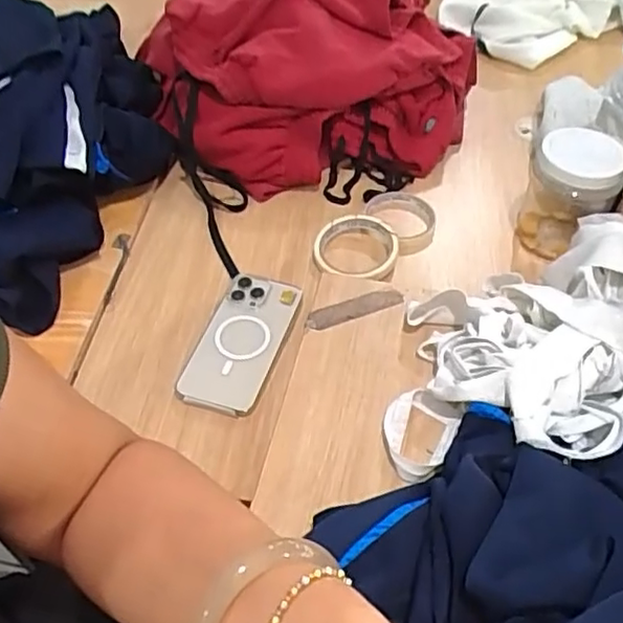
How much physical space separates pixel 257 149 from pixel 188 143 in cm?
8.7

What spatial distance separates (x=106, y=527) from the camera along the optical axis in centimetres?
31.7

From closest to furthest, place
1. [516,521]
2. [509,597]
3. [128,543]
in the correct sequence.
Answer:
[128,543], [509,597], [516,521]

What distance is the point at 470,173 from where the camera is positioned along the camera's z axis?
2.872 feet

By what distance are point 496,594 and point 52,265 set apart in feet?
1.70

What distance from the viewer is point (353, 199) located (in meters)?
0.81

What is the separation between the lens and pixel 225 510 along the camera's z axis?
30.4 centimetres

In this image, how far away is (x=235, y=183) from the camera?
0.80 meters

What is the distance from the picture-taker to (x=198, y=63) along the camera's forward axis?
0.78 metres

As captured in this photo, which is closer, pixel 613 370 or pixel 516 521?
pixel 516 521

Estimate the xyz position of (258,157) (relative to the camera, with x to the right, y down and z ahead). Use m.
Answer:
(-0.064, -0.184, 0.785)

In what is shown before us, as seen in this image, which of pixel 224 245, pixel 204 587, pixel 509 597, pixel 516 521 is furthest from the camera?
pixel 224 245

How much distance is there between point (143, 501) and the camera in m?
0.32

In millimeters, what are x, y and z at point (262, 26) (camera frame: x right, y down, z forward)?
(-60, -348, 799)

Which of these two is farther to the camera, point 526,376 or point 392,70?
point 392,70

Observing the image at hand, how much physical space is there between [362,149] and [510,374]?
1.348 ft

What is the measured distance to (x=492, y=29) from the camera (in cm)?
104.8

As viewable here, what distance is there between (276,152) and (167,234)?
16.3 centimetres

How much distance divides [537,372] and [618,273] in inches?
4.97

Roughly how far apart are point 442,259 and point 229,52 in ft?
1.15

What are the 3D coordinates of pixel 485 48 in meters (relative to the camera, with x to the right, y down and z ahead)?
(0.286, -0.433, 1.056)

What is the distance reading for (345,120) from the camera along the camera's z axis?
0.81m
